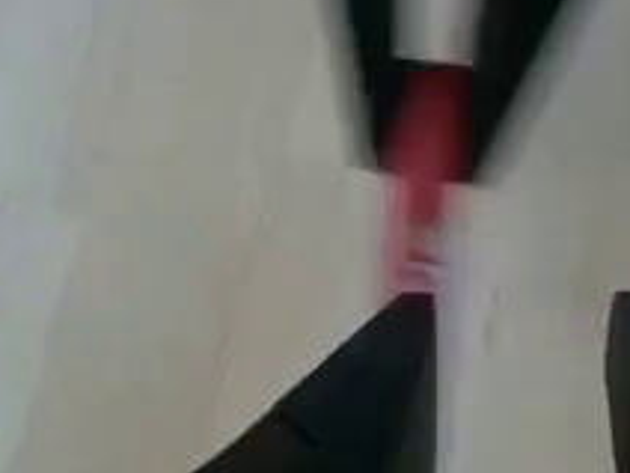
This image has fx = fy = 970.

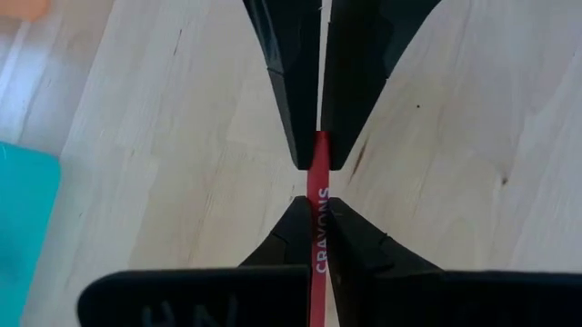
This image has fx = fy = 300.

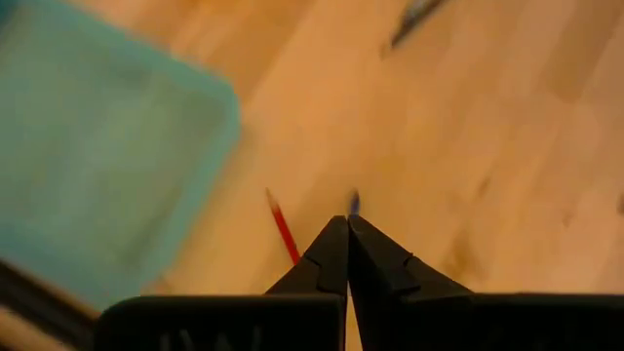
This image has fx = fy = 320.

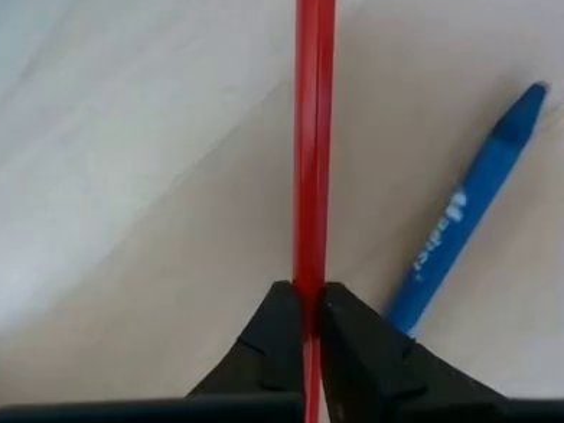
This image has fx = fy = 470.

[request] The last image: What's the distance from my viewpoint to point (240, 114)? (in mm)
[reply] 114
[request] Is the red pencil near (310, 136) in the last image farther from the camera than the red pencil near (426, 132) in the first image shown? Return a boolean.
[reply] False
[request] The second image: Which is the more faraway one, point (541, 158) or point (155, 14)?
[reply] point (155, 14)
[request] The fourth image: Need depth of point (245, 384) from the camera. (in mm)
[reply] 61
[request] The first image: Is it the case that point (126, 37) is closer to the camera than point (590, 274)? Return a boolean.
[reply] False
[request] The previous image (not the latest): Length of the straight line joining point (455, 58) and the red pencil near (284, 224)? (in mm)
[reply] 238
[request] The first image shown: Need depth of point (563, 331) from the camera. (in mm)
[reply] 203
